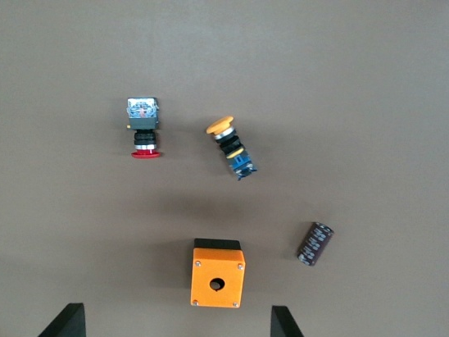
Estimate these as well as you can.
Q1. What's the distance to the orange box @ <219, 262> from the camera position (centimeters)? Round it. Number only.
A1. 44

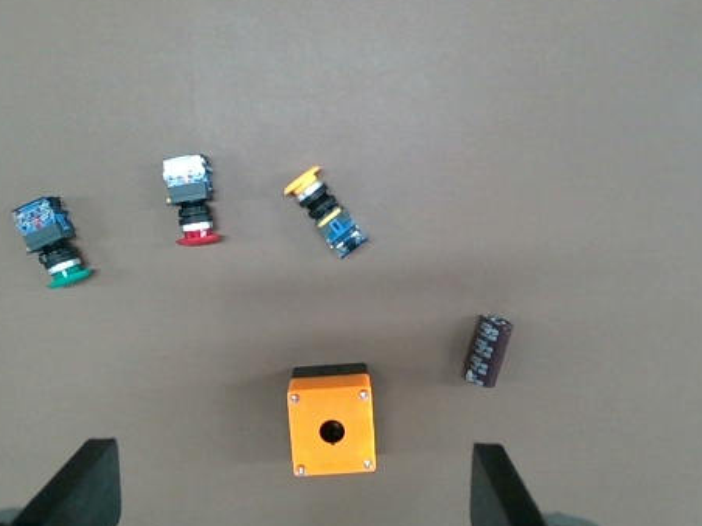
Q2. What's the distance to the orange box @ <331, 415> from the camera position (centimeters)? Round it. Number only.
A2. 52

